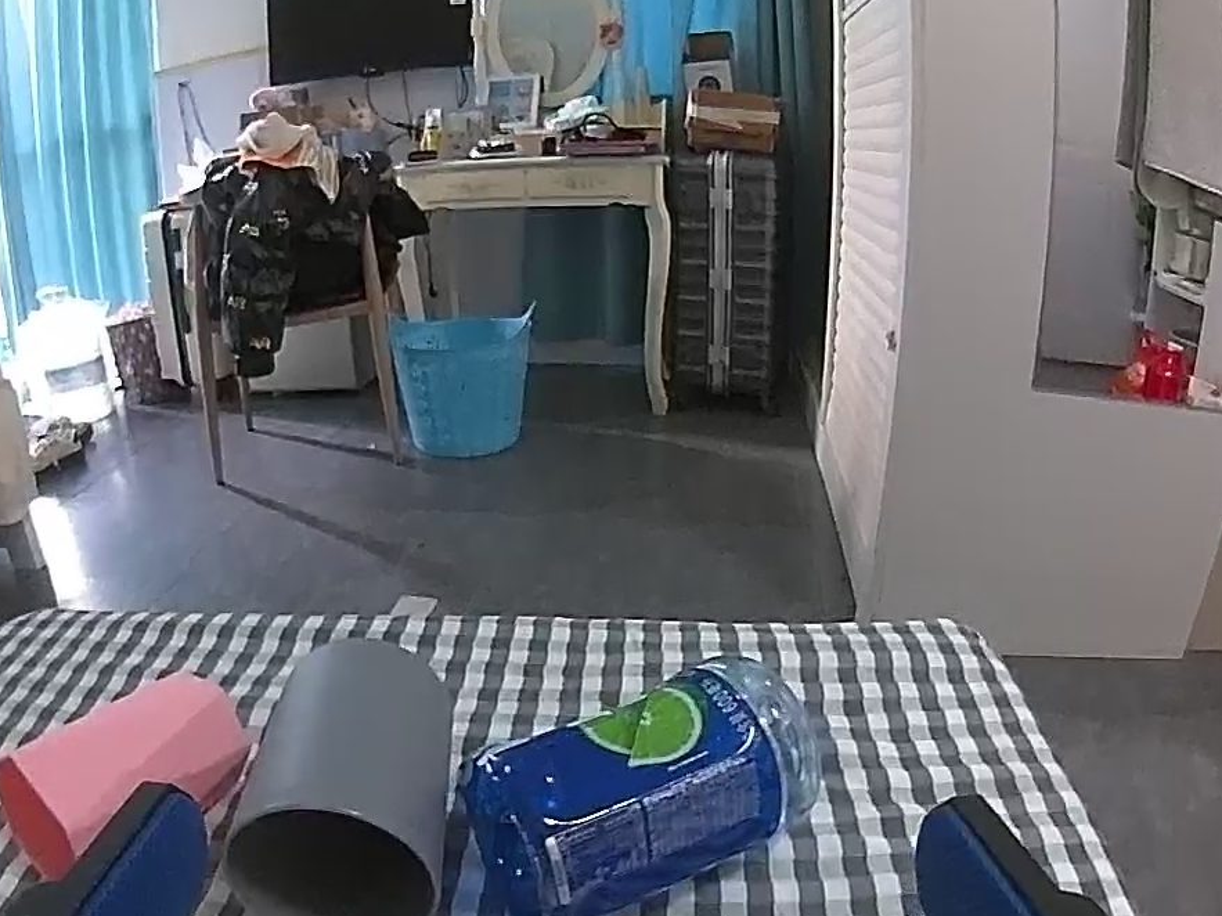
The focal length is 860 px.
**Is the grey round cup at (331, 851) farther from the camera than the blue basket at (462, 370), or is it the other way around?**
the blue basket

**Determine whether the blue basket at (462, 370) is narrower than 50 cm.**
yep

